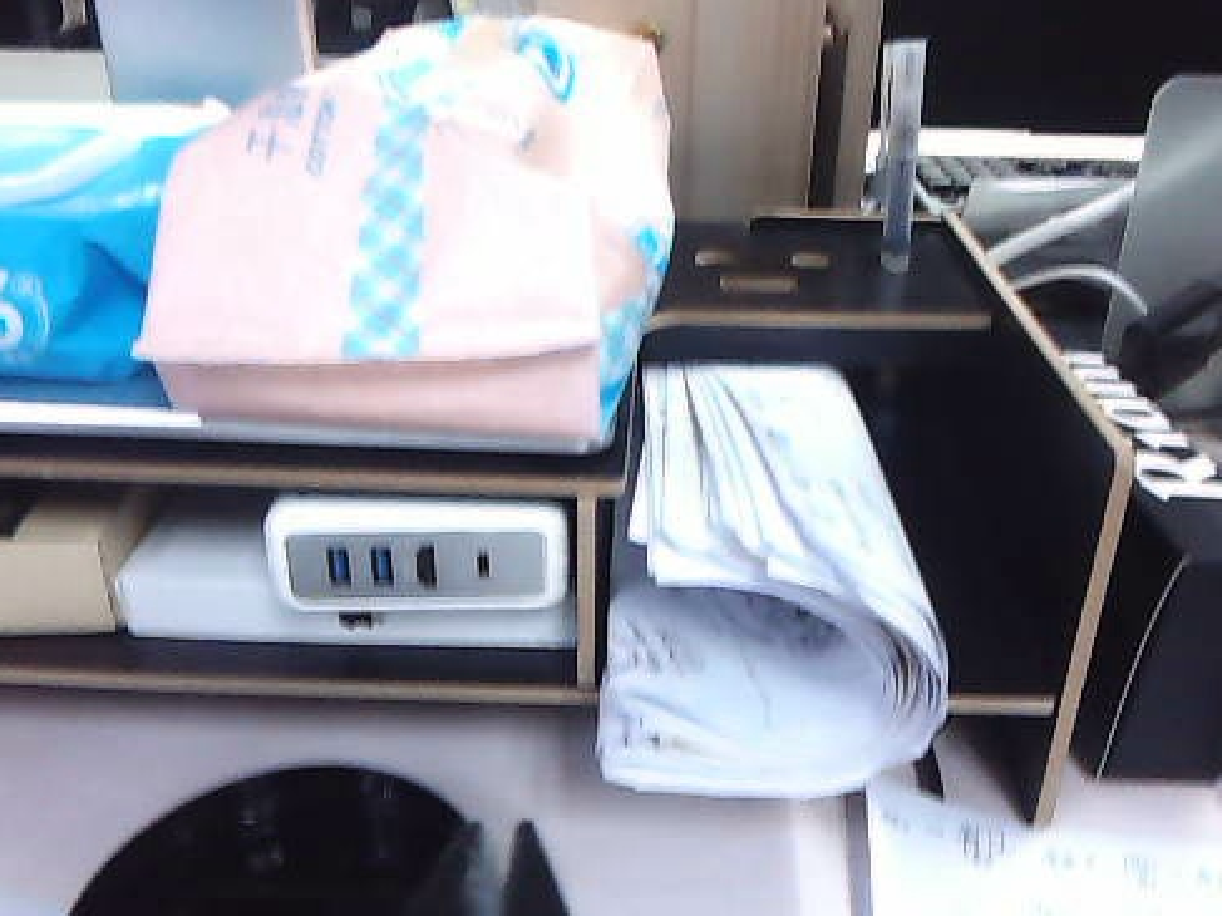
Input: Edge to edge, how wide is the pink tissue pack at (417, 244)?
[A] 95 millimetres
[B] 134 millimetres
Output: B
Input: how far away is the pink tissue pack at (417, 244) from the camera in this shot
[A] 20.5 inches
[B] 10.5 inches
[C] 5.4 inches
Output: B
